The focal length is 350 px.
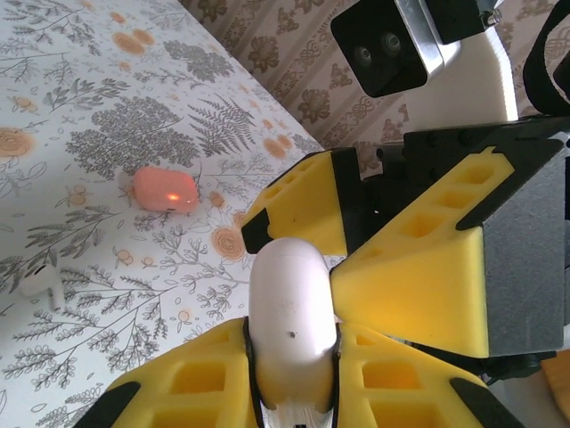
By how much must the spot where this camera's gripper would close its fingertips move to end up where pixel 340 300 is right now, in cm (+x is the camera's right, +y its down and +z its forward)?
(1.2, -1.1, 0.0)

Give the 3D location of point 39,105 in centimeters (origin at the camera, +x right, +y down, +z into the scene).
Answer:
(-22.5, -9.9, 31.1)

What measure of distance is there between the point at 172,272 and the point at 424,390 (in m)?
0.268

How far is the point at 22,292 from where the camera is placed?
8.74 inches

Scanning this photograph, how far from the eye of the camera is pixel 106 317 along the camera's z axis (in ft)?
0.804

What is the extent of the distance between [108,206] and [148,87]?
19.6 cm

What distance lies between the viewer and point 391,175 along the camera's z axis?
7.31 inches

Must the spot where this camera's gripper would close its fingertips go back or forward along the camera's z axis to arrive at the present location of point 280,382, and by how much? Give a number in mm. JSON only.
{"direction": "back", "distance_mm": 19}

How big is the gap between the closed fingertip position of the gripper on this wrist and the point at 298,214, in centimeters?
8.7

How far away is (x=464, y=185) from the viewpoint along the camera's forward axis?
9.6cm

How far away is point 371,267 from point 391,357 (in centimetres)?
2.3

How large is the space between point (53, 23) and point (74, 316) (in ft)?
1.122

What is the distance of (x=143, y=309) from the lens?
26.5 centimetres

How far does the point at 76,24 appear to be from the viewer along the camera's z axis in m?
0.407

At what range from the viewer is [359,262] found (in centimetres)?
9.2

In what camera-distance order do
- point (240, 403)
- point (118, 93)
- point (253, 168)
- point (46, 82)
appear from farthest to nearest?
point (253, 168)
point (118, 93)
point (46, 82)
point (240, 403)

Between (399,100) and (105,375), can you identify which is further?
(399,100)

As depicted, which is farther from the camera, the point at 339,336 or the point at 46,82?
the point at 46,82

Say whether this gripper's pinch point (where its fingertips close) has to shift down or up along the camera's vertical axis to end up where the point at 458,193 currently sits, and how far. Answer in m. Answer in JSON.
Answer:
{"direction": "up", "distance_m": 0.040}

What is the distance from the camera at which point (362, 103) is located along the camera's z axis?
2.122 ft

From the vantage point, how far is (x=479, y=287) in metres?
0.082

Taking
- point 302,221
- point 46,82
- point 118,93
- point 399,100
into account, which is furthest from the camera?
point 399,100

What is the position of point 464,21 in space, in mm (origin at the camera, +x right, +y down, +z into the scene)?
(63, -69, 124)

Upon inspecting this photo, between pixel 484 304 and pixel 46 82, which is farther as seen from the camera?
pixel 46 82

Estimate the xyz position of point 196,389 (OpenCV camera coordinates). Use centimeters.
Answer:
(-1.9, 3.6, 7.2)

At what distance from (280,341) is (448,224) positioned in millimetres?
50

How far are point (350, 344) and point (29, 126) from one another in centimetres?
33.5
